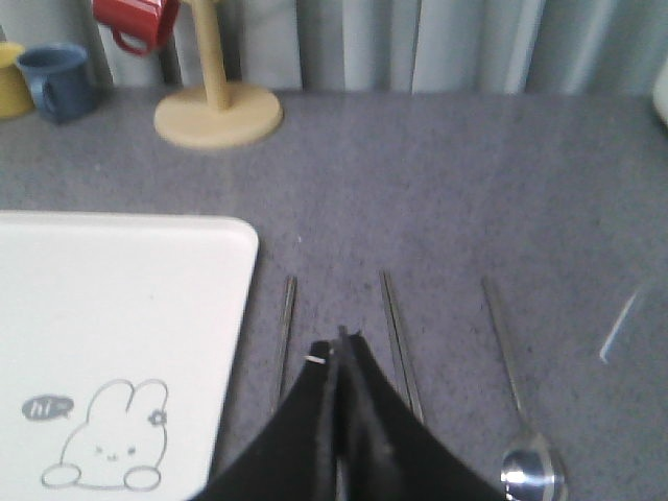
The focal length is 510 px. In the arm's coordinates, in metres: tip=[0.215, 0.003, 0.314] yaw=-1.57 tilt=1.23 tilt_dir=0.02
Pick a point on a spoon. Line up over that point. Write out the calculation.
Spoon: pixel (520, 418)
Spot straight below the gripper: below the picture
Offset right in the picture ≈ 0.105 m
Offset up in the picture ≈ 0.109 m
Picture right, in the arm's axes = (cos(yaw), sin(yaw)) = (cos(-1.57), sin(-1.57)) = (0.001, -1.000)
Picture up, in the arm's axes = (-sin(yaw), cos(yaw)) = (1.000, 0.001)
Move = offset right · picture right + offset up · picture up = 0.105 · (0.001, -1.000) + 0.109 · (1.000, 0.001) = (0.109, -0.105) m
New position = tip + move = (0.215, 0.003) + (0.109, -0.105) = (0.324, -0.102) m
Length of the move = √(0.109² + (-0.105)²) = 0.151 m
Lined up to begin with (within 0.02 m)? 0.151 ≥ 0.02, so no
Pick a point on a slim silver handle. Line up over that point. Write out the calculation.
Slim silver handle: pixel (287, 329)
Spot straight below the gripper: below the picture
Offset right in the picture ≈ -0.046 m
Offset up in the picture ≈ 0.177 m
Picture right, in the arm's axes = (cos(yaw), sin(yaw)) = (cos(-1.57), sin(-1.57)) = (0.001, -1.000)
Picture up, in the arm's axes = (-sin(yaw), cos(yaw)) = (1.000, 0.001)
Move = offset right · picture right + offset up · picture up = -0.046 · (0.001, -1.000) + 0.177 · (1.000, 0.001) = (0.177, 0.046) m
New position = tip + move = (0.215, 0.003) + (0.177, 0.046) = (0.392, 0.049) m
Length of the move = √(0.177² + 0.046²) = 0.183 m
Lined up to begin with (within 0.02 m)? 0.183 ≥ 0.02, so no
